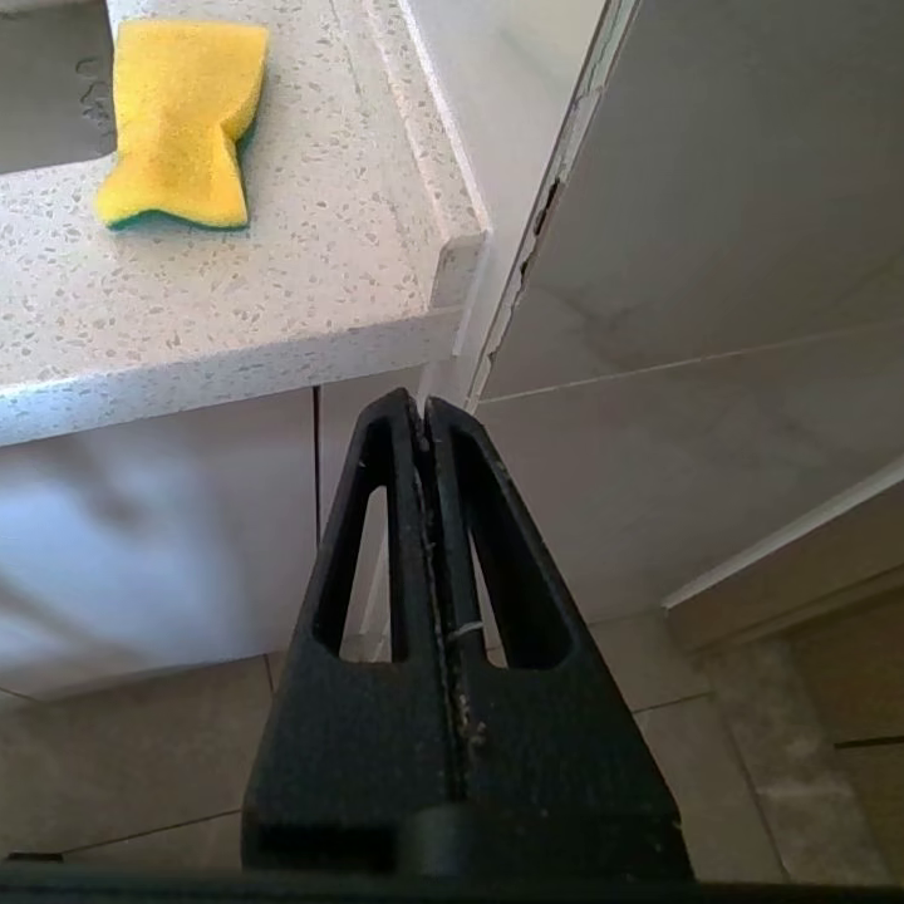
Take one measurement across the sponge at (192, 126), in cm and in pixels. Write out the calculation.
True size ≈ 5.5 cm
Endpoints: (114, 117), (248, 133)
Apparent size = √((248 − 114)² + (133 − 117)²) = 135 px
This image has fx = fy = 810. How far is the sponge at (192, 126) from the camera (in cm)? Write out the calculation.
Distance from the camera = focal length × true size ÷ apparent size = 810 × 5.5 ÷ 135 = 33.0 cm
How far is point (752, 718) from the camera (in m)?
1.126
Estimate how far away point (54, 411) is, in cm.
31.5
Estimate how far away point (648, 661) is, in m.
1.163
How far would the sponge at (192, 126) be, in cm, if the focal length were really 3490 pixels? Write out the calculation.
Distance from the camera = focal length × true size ÷ apparent size = 3490 × 5.5 ÷ 135 = 142.2 cm
